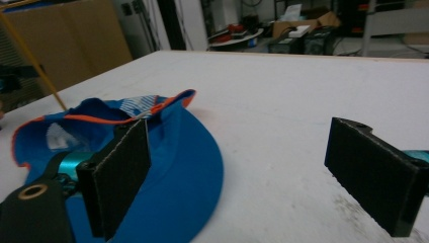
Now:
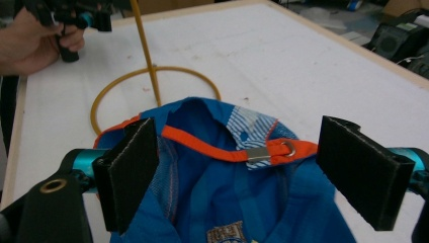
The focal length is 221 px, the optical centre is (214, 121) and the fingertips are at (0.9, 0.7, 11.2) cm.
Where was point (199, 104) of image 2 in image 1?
[98, 103]
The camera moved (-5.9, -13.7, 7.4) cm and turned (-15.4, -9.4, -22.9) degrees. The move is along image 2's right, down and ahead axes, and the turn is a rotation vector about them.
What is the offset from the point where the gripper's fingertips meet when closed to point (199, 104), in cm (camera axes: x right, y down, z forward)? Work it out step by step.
Match in image 1: (98, 103)
Lens distortion: small
Without the rotation = (98, 103) rotated by (15.4, 9.4, 22.9) degrees = (161, 6)
Parallax in y = 6 − 104 = -98 px
Pixels from centre = 6 − 121 = -115 px
Depth = (focal length × move down − pixels from centre × move ahead) / parallax = (221 × (-13.7) − (-115) × 7.4) / (-98) = (-3027.7 − (-851)) / (-98) = -2176.7 / (-98) = 22.2 cm
Right of the camera = (x − centre x) × depth / focal length = (199 − 214) × 22.2 / 221 = -1.5 cm
Down from the camera = (y − centre y) × depth / focal length = (104 − 121) × 22.2 / 221 = -1.7 cm
Offset = (right, down, depth) − fingertips = (-1.5, -1.7, 22.2) − (0.9, 0.7, 11.2) = (-2.4, -2.4, 11.0) cm
If I closed now, would that point be between the fingertips? no
